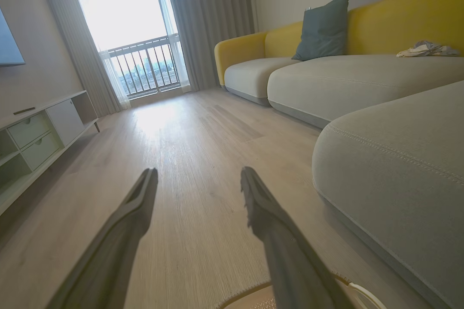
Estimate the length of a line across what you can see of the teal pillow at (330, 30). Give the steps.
Actual size ~ 35.0 cm
Edges: (302, 30), (347, 30)
Apparent size = 347 - 302 = 45 px
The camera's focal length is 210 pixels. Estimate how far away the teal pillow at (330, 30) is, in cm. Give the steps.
Depth = focal length * actual size / apparent size = 210 * 35.0 / 45 = 163.3 cm
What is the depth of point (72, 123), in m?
1.77
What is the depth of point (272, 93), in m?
1.69
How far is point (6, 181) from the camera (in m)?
1.17
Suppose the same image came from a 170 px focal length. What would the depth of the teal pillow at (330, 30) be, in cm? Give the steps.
Depth = focal length * actual size / apparent size = 170 * 35.0 / 45 = 132.2 cm
